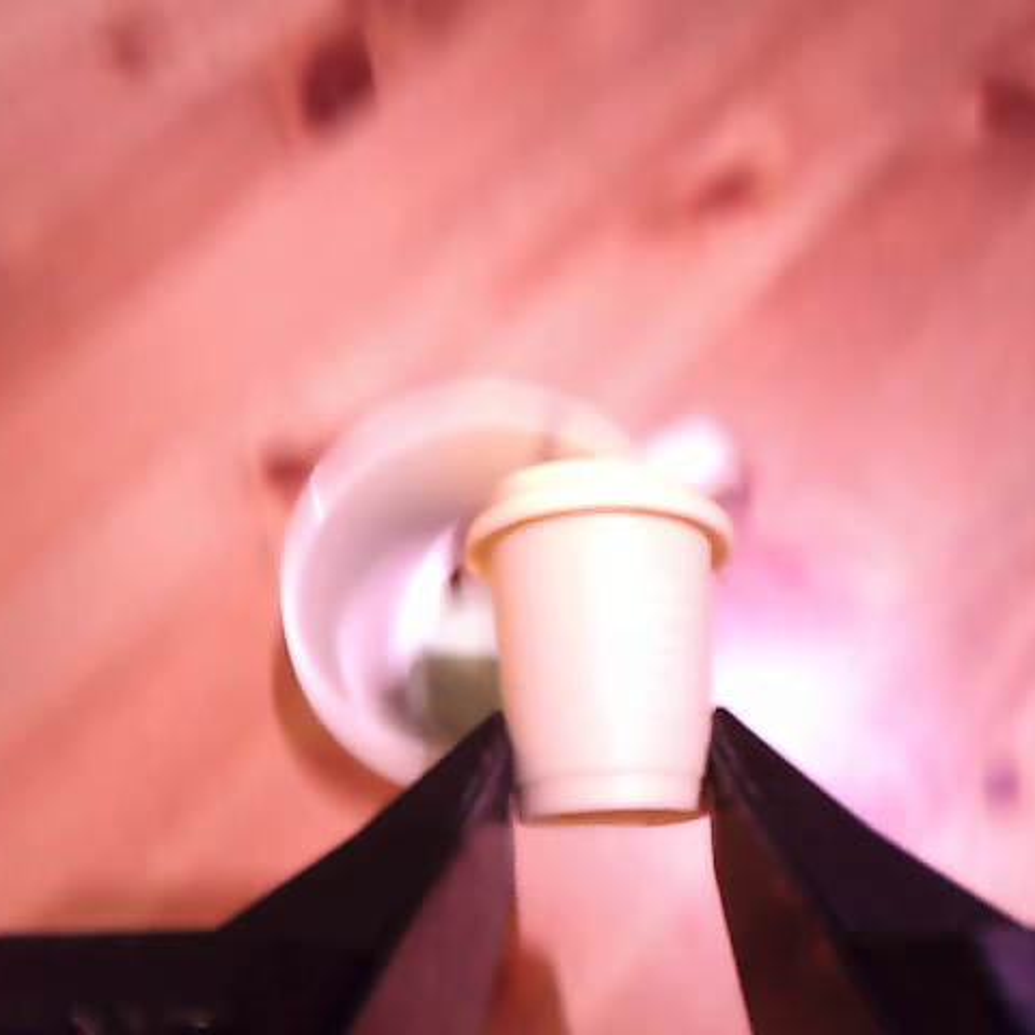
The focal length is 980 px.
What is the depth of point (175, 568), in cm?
27.5
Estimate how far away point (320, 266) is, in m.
0.29
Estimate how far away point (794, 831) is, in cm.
9.6
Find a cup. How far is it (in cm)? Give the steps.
Location: (596, 555)
Edges: (599, 460), (599, 811)
Span in pixels = 811 - 460 = 351 px
Actual span ≈ 4.1 cm
Distance = focal length × actual span / span in pixels = 980 × 4.1 / 351 = 11.4 cm
